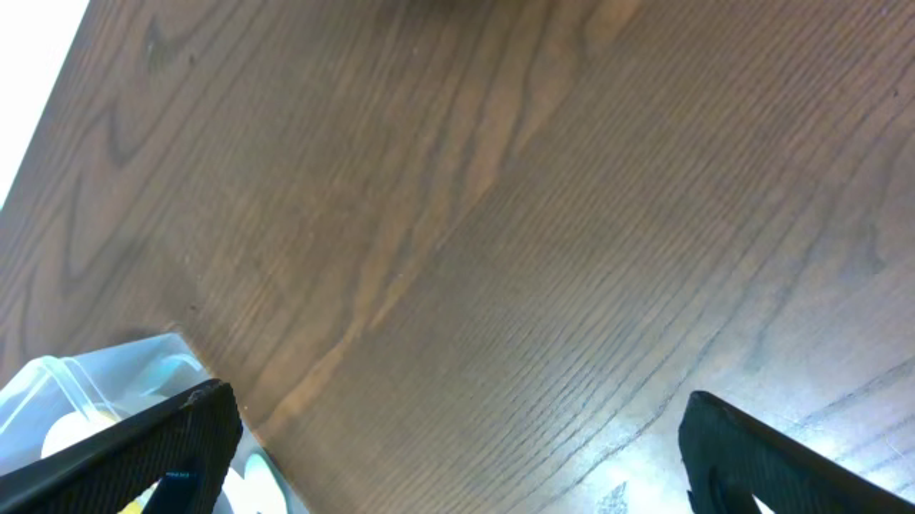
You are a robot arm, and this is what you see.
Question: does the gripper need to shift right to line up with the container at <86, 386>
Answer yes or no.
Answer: No.

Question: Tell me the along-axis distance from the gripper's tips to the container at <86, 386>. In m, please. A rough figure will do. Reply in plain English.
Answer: The fingertips would draw even with the container at <86, 386> after a forward move of 0.15m.

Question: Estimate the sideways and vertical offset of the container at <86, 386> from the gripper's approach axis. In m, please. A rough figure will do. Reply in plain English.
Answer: The in-plane displacement from the gripper axis to the container at <86, 386> amounts to 0.23m to the left and 0.12m down.

